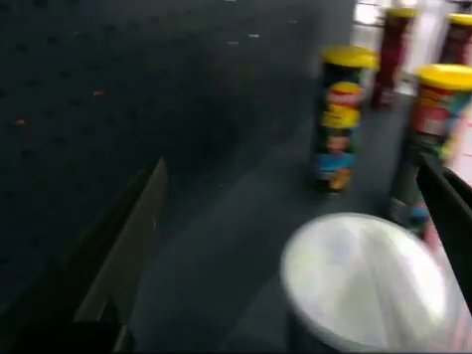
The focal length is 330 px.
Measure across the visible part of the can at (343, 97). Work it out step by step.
True span ≈ 20.8 cm
Edges: (328, 191), (352, 46)
Apparent span = √((352 − 328)² + (191 − 46)²) = 147 px
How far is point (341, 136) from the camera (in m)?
0.45
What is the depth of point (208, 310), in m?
0.36
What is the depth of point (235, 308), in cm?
36.3
